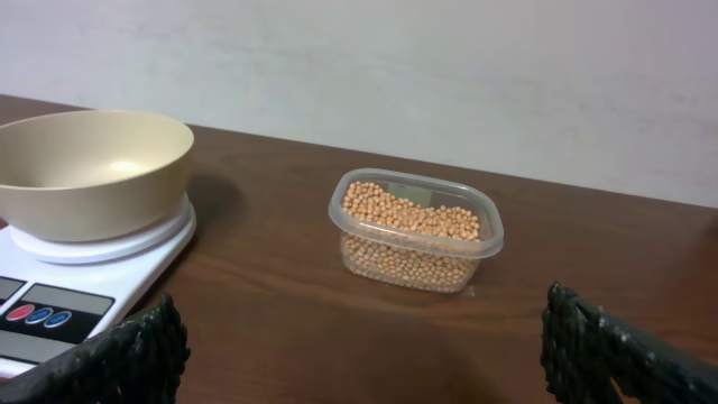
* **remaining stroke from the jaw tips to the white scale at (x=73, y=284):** 15.3 cm
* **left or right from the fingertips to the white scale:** left
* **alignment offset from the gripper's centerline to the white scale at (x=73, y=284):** left by 21.9 cm and down by 10.4 cm
